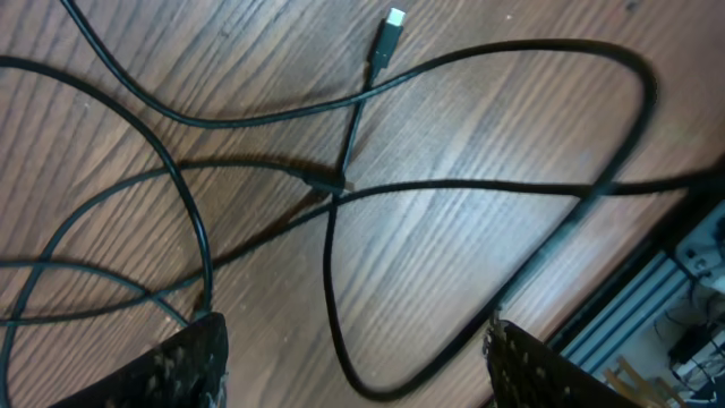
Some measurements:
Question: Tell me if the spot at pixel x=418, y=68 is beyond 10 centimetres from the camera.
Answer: Yep

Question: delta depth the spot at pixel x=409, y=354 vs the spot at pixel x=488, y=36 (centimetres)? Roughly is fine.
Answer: 8 centimetres

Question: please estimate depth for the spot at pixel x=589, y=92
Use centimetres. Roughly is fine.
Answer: 25 centimetres

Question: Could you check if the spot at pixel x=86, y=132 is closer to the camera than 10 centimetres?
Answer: Nope

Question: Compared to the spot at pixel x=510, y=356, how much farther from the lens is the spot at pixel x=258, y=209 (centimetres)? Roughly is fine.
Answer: 14 centimetres

